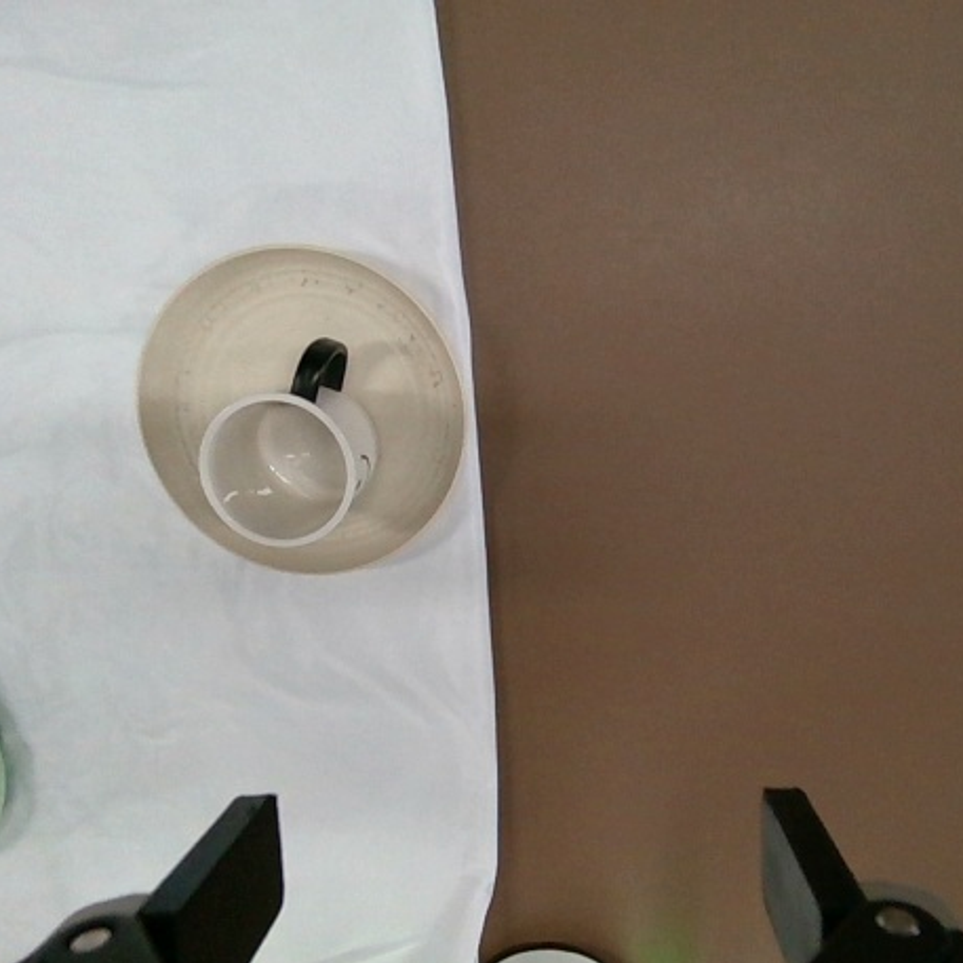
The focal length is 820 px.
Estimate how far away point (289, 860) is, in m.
0.666
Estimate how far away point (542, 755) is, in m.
0.646
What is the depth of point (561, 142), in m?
0.537
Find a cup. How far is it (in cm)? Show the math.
Pixel: (287, 462)
Edges: (217, 515), (361, 408)
Size in pixels = √((361 - 217)² + (515 - 408)²) = 179 px
True size ≈ 11.6 cm
Depth = focal length × true size / size in pixels = 820 × 11.6 / 179 = 53.1 cm
